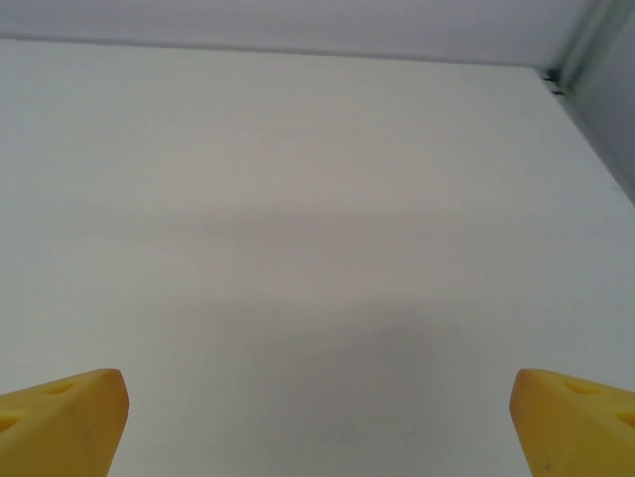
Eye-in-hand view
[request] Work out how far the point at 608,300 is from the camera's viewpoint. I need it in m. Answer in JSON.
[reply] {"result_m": 0.267}
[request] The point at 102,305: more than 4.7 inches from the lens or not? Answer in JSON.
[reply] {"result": true}
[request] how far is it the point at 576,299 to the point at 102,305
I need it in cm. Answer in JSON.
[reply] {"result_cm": 31.4}
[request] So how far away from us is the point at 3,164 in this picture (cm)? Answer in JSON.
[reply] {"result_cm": 30.9}
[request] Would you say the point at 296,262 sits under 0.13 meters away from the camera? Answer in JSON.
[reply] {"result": false}
